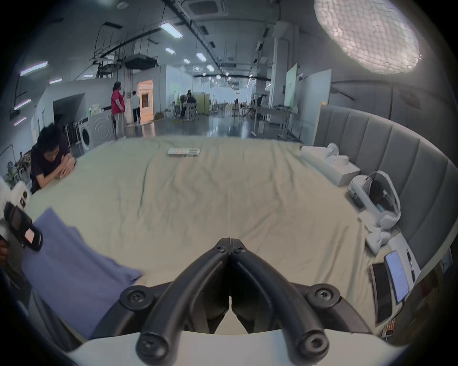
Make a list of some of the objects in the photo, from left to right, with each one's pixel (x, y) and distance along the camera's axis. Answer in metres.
white remote control: [187, 151]; 0.628 m
white board: [291, 77]; 2.923 m
white board: [314, 90]; 2.188 m
white box: [340, 175]; 0.434 m

